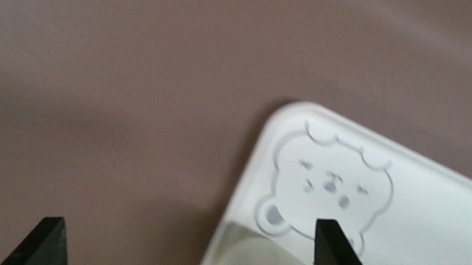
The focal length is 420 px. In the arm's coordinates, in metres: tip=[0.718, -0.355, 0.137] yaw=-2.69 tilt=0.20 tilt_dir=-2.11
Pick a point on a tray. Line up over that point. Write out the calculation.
Tray: at (421, 221)
Going straight down, the gripper lands at: (170, 173)
Gap right in the picture: about 0.192 m
Gap up in the picture: about -0.046 m
Picture right, in the arm's axes = (cos(yaw), sin(yaw)) = (cos(-2.69), sin(-2.69)) = (-0.900, -0.436)
Picture up, in the arm's axes = (-sin(yaw), cos(yaw)) = (0.436, -0.900)
Move = gap right * picture right + gap up * picture up = 0.192 * (-0.900, -0.436) + (-0.046) * (0.436, -0.900) = (-0.193, -0.042) m
New position = tip + move = (0.718, -0.355) + (-0.193, -0.042) = (0.525, -0.397) m
Distance to move = sqrt((-0.193)^2 + (-0.042)^2) = 0.198 m
Already lined up (within 0.02 m)? 0.198 >= 0.02, so no
